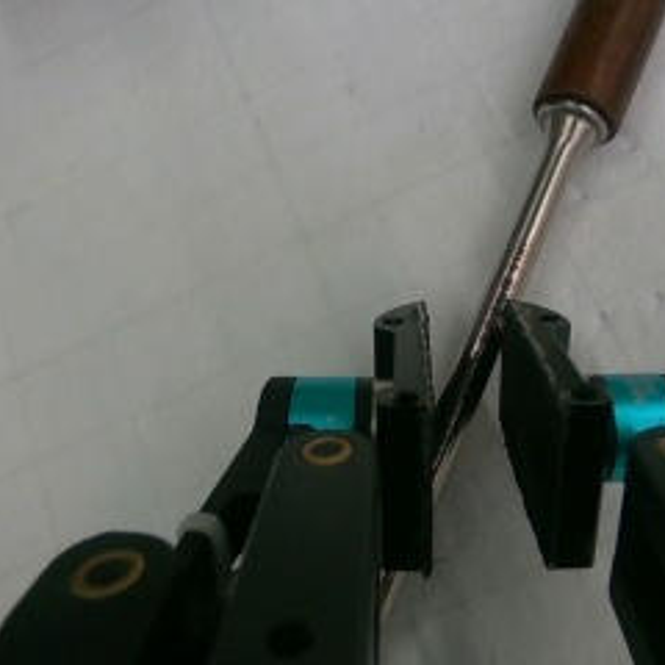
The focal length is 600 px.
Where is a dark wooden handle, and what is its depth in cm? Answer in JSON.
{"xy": [610, 34], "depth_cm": 11.5}
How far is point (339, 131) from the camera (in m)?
0.135
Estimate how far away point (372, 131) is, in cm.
13.4
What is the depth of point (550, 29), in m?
0.132
